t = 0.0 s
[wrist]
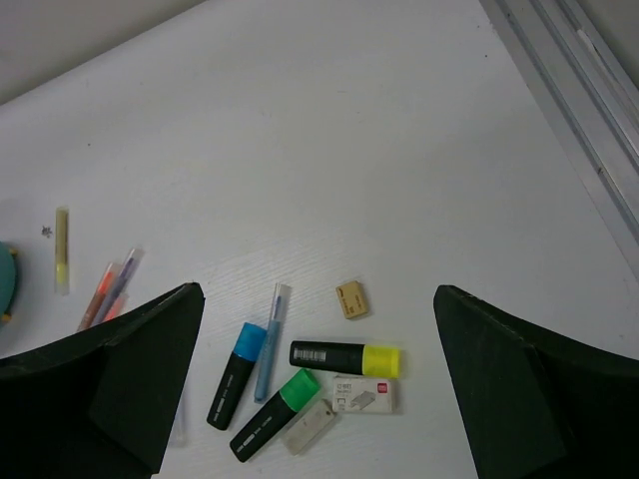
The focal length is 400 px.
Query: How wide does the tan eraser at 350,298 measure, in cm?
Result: Approx. 2.5 cm
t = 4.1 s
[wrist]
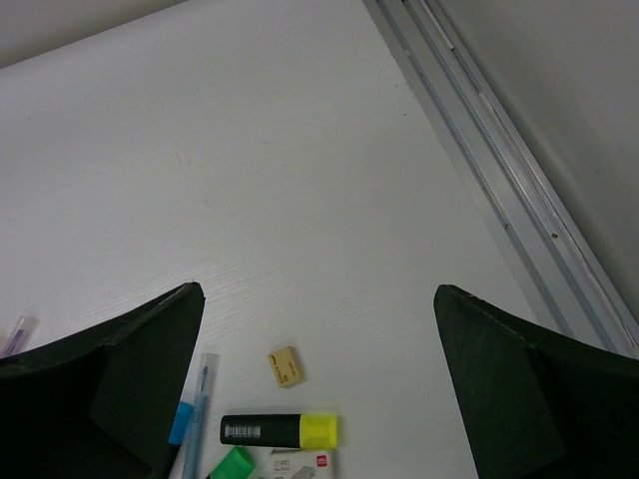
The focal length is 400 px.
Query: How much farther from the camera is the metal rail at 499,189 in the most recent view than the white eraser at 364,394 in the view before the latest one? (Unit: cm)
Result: 7.4 cm
